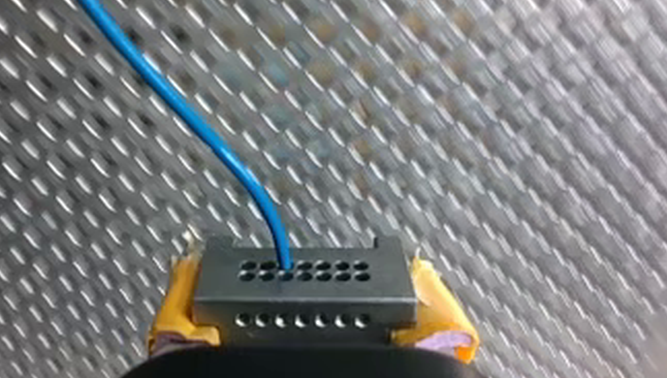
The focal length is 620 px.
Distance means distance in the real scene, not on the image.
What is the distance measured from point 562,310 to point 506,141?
0.397 ft

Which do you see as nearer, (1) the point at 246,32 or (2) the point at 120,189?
(1) the point at 246,32

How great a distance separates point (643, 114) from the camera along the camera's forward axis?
0.30 meters

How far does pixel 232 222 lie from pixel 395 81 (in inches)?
4.16

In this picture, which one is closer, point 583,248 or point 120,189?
point 120,189

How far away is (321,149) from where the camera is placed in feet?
0.96

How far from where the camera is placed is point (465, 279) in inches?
13.57

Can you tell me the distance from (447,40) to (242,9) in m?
0.09

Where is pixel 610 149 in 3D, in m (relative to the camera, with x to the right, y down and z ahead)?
(0.132, -0.019, 0.308)

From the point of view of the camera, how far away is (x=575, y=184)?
0.32 meters

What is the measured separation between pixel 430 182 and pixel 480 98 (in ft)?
0.16

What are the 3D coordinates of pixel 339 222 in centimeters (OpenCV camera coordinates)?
(0.3, 1.7, 31.5)

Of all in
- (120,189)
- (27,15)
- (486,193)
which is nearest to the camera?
(27,15)

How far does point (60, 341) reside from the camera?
0.34 metres

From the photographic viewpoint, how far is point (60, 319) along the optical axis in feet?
1.08

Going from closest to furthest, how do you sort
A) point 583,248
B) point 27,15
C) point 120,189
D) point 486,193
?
1. point 27,15
2. point 120,189
3. point 486,193
4. point 583,248

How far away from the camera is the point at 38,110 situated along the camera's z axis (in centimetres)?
26.9

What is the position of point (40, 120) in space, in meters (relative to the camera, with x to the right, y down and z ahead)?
(-0.131, -0.030, 0.271)

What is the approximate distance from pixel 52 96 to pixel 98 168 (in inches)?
1.53

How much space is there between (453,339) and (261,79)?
0.598 feet

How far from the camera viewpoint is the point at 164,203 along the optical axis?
0.983 ft

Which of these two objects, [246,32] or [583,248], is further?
[583,248]

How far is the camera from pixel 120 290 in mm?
324
